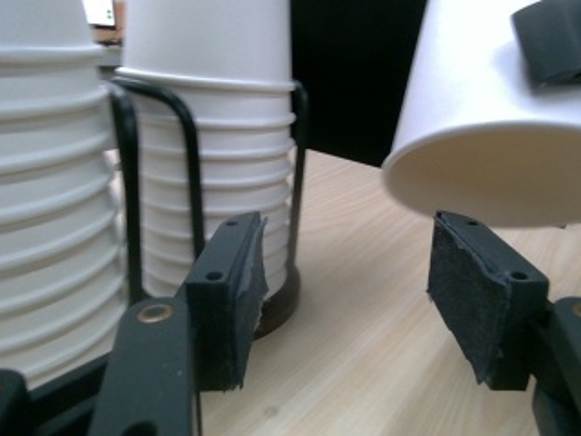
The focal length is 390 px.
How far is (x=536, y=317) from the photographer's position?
0.070 meters

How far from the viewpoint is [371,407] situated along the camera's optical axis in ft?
0.579

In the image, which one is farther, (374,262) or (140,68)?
(374,262)

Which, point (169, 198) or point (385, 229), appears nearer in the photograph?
point (169, 198)

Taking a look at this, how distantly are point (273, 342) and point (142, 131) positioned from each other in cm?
12.5

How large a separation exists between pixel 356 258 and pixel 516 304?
23.3 centimetres

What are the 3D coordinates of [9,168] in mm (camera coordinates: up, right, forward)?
(14, -77, 111)

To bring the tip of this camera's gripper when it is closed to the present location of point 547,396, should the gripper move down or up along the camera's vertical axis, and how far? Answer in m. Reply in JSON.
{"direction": "down", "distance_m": 0.024}

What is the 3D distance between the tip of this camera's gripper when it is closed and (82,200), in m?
0.088

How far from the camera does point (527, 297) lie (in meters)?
0.069

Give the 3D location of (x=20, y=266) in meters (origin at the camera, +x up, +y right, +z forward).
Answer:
(-0.015, -0.082, 0.122)

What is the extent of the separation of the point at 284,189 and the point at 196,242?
5.5cm

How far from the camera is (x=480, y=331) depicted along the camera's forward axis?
0.256 ft

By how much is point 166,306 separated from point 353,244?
259 mm

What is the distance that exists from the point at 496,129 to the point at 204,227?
12.8 cm

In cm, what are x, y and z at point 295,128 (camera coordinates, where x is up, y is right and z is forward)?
(5.1, 0.3, 22.4)

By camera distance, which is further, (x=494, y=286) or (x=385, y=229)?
(x=385, y=229)

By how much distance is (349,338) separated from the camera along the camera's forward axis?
218 mm

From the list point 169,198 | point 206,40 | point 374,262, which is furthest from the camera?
point 374,262

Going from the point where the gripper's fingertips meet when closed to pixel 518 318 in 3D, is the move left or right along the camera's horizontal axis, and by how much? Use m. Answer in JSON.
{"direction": "right", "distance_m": 0.026}

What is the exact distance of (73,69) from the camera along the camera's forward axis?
12.3 cm

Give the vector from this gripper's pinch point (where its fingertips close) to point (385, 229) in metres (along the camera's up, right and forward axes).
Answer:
(-0.004, 0.070, 0.239)

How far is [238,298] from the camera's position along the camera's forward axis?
0.260 ft

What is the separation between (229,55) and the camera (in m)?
0.168

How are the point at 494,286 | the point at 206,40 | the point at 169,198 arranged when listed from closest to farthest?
the point at 494,286 → the point at 206,40 → the point at 169,198

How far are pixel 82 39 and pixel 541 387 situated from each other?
15.5 cm

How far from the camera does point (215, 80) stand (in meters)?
0.166
